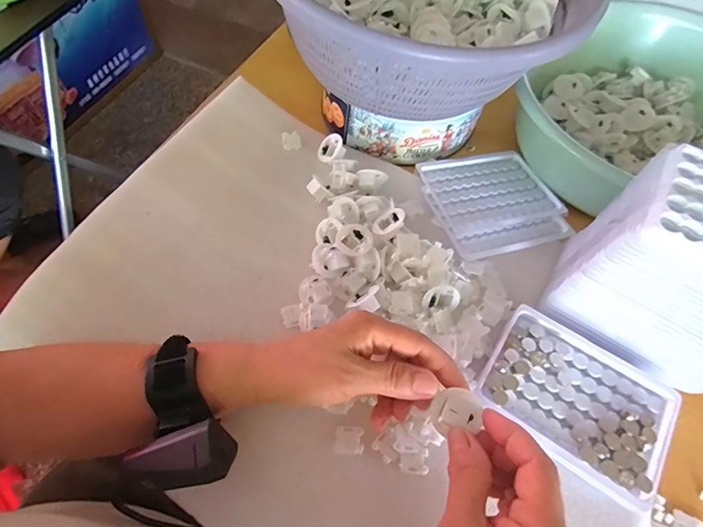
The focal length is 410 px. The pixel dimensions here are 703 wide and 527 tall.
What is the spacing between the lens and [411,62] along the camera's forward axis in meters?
0.30

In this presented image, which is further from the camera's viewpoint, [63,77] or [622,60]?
[63,77]

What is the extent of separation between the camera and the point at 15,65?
1071mm

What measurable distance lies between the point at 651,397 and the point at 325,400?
0.26m

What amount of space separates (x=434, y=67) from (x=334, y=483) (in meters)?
0.31

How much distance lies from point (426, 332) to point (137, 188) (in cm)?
30.2

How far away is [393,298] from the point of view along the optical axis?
14.32 inches

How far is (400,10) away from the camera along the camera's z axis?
15.33 inches

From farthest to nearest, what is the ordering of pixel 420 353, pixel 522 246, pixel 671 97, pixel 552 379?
1. pixel 671 97
2. pixel 522 246
3. pixel 552 379
4. pixel 420 353

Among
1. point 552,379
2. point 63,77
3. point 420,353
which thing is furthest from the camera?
point 63,77

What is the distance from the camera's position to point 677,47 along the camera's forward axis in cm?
47.1

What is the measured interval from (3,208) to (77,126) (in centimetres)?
82.2

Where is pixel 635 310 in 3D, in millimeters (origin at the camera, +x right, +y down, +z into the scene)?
(207, 35, 323)

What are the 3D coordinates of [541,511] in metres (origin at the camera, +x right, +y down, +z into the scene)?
(0.094, 0.124, 0.215)

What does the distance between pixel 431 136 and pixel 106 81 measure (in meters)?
1.43

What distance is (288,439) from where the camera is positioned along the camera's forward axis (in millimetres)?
299

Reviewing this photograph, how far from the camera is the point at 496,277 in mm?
397

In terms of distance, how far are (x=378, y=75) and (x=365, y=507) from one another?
0.33 metres

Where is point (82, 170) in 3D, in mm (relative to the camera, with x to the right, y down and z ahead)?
(-616, -211, 878)

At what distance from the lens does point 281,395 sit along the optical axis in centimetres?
27.4

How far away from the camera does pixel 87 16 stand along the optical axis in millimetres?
1202

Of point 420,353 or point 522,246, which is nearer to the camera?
point 420,353

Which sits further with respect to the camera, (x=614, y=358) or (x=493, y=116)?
(x=493, y=116)
